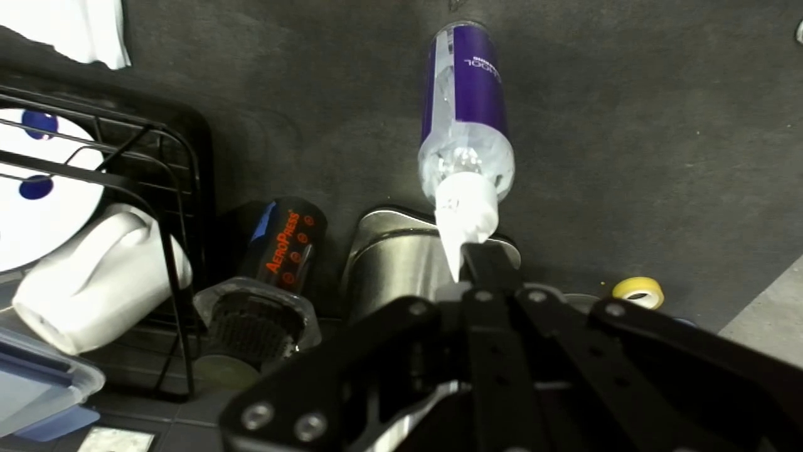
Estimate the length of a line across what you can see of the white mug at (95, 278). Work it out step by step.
True span ≈ 8.0 cm
Endpoints: (67, 242), (133, 326)
Span in pixels = √((133 - 67)² + (326 - 242)²) = 107 px
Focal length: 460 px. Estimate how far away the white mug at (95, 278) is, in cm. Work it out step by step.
Depth = focal length × true span / span in pixels = 460 × 8.0 / 107 = 34.4 cm
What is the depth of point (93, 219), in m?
0.35
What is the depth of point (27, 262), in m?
0.32
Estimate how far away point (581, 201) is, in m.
0.41
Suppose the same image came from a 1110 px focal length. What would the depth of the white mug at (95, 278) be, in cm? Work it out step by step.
Depth = focal length × true span / span in pixels = 1110 × 8.0 / 107 = 83.0 cm
